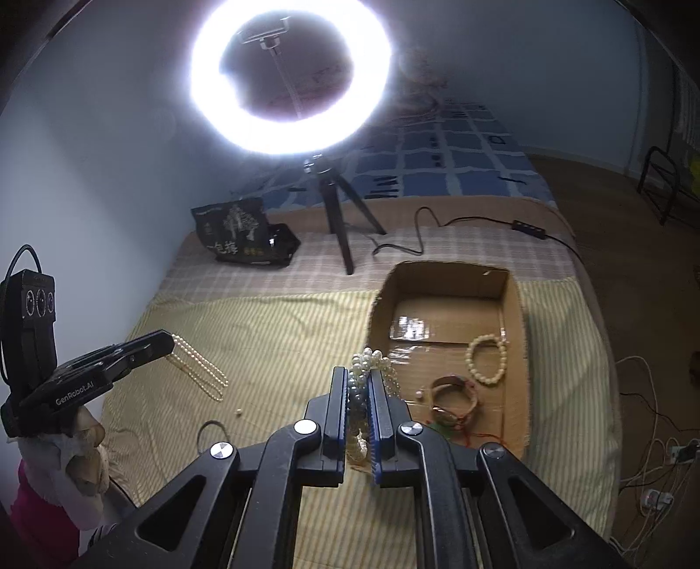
[INFO] pixel <196, 236> vs pixel <397, 519> nearer camera: Pixel <397, 519>
[INFO] pixel <533, 145> range from camera: 1.159 metres
[INFO] pixel <195, 317> distance from viewpoint: 0.489 metres
[INFO] pixel <229, 175> camera depth: 0.842 metres
[INFO] depth to pixel <429, 276>: 0.359 metres
